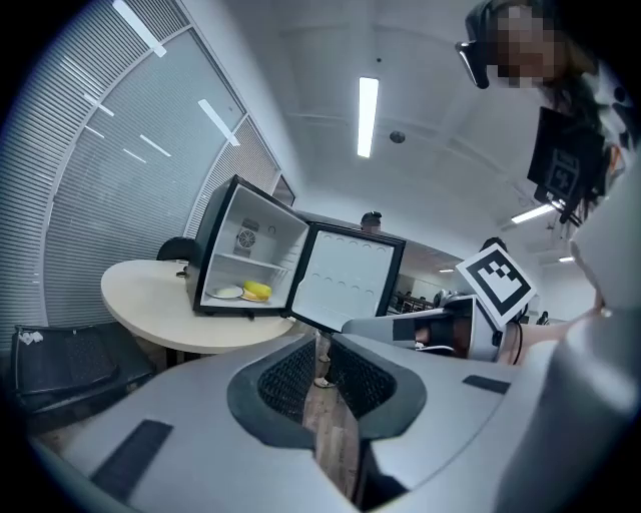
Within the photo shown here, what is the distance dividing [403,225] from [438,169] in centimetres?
147.2

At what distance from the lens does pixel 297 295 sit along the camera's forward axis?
24.68 inches

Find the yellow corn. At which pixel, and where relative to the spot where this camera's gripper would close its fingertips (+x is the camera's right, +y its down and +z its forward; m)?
[256,291], offset (-0.282, 0.092, 0.497)

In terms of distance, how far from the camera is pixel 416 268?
11.529ft

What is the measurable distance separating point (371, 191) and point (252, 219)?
9.975 ft

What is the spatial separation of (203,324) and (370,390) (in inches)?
21.04

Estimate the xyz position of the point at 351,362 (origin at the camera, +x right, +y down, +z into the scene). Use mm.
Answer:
(18, 64, 80)

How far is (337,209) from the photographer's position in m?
3.23

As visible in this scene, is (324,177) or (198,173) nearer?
(198,173)

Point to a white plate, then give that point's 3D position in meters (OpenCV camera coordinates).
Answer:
(227,293), at (-0.368, 0.142, 0.532)

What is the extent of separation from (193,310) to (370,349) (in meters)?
0.55

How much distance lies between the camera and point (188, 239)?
0.91 metres

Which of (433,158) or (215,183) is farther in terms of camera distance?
(433,158)

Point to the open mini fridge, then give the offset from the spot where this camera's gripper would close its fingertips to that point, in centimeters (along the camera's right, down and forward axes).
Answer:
(250, 244), offset (-36.4, -11.5, 61.3)

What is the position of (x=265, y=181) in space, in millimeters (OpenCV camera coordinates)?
(-862, -1172, 2134)

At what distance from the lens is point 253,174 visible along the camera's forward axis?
182.2cm

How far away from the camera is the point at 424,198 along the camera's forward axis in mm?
2812

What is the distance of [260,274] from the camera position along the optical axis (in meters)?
0.79

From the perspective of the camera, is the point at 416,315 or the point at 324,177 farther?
the point at 324,177

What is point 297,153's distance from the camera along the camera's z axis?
2645mm
